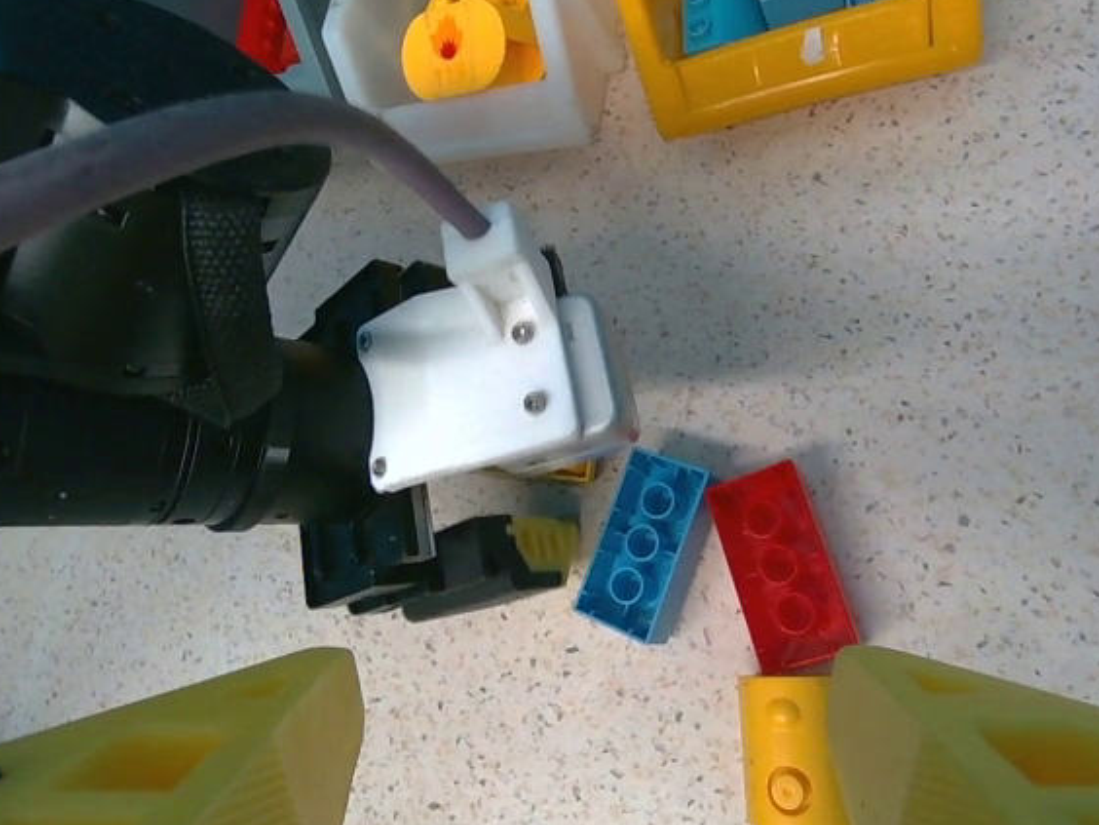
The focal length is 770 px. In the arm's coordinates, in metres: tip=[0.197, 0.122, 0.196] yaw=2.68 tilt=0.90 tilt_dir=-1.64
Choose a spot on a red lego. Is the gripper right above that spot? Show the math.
Red lego: pixel (788, 588)
Spot straight below the gripper: (839, 677)
Error right in the image: about -0.009 m
Error up in the image: about 0.027 m
Image right, in the arm's axes = (cos(yaw), sin(yaw)) = (cos(2.68), sin(2.68)) = (-0.895, 0.445)
Image up, in the arm's axes = (-sin(yaw), cos(yaw)) = (-0.445, -0.895)
Move = error right * image right + error up * image up = -0.009 * (-0.895, 0.445) + 0.027 * (-0.445, -0.895) = (-0.004, -0.028) m
Goal = tip + move = (0.197, 0.122) + (-0.004, -0.028) = (0.193, 0.094) m
Length of the move = sqrt((-0.004)^2 + (-0.028)^2) = 0.028 m
Lined up (within 0.02 m)? 0.028 >= 0.02, so no
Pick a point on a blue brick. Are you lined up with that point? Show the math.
Blue brick: pixel (632, 593)
Spot straight below the gripper: (839, 677)
Error right in the image: about -0.064 m
Error up in the image: about 0.028 m
Image right, in the arm's axes = (cos(yaw), sin(yaw)) = (cos(2.68), sin(2.68)) = (-0.895, 0.445)
Image up, in the arm's axes = (-sin(yaw), cos(yaw)) = (-0.445, -0.895)
Move = error right * image right + error up * image up = -0.064 * (-0.895, 0.445) + 0.028 * (-0.445, -0.895) = (0.045, -0.054) m
Goal = tip + move = (0.197, 0.122) + (0.045, -0.054) = (0.242, 0.068) m
Length of the move = sqrt(0.045^2 + (-0.054)^2) = 0.070 m
Lined up (within 0.02 m)? 0.070 >= 0.02, so no
